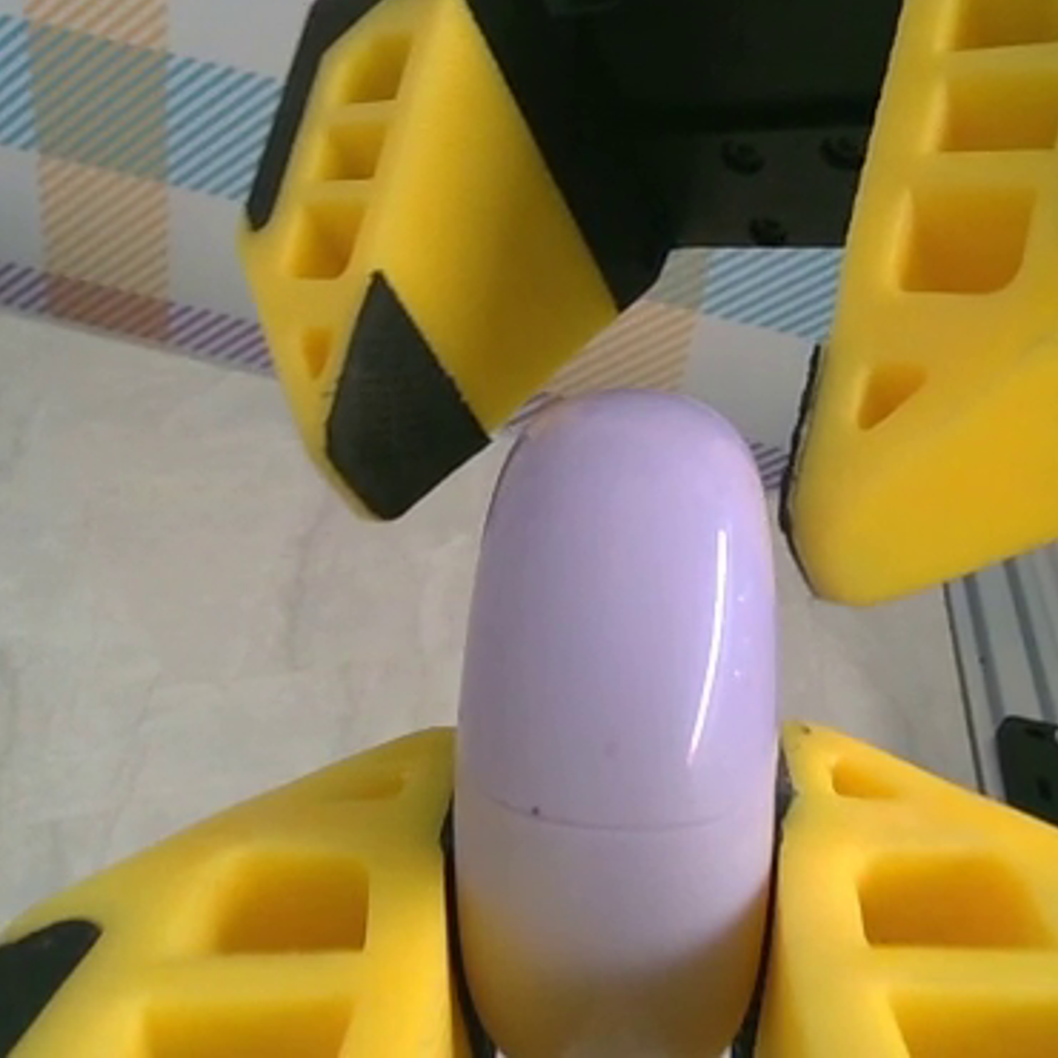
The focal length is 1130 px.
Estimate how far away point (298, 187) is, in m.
0.136
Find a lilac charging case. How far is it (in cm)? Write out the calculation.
Location: (610, 719)
Edge pixels: (458, 724), (779, 724)
Size in the image = 779 - 458 = 321 px
Real size ≈ 1.9 cm
Depth = focal length · real size / size in the image = 1130 · 1.9 / 321 = 6.7 cm
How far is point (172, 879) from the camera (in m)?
0.065
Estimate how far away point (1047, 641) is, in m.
0.643
